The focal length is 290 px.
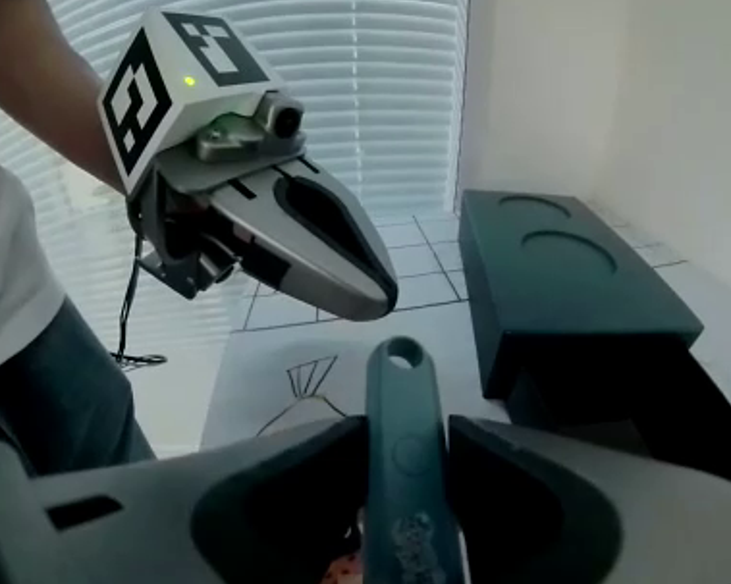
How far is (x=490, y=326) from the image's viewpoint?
0.173m

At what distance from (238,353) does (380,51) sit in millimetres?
412

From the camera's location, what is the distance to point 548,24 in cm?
27.7

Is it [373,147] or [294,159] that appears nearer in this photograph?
[294,159]

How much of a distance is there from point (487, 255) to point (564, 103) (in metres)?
0.382

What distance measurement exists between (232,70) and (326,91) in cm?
28.9

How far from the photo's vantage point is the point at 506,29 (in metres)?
0.289

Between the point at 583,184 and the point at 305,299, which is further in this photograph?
the point at 583,184

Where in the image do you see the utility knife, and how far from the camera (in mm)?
[398, 376], 115 mm

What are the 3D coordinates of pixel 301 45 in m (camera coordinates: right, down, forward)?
(-0.096, -0.328, 0.320)

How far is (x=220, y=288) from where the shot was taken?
491mm

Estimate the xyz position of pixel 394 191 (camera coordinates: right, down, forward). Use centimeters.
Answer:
(4.5, -16.3, 45.4)

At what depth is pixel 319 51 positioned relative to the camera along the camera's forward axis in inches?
12.85

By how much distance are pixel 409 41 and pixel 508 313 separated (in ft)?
1.307

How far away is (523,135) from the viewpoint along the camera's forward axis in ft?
1.261

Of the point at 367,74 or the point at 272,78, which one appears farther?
the point at 367,74

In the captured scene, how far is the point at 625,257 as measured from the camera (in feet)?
0.608

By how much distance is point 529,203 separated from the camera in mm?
284
